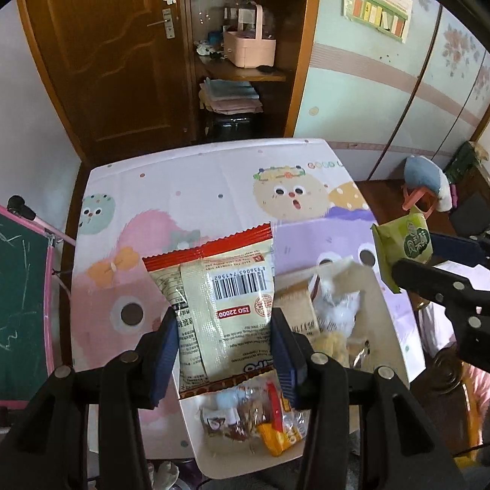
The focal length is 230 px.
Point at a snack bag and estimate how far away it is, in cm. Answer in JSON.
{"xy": [219, 288], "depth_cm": 11.0}
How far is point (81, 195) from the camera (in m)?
1.317
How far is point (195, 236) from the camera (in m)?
0.422
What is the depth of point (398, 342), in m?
0.242
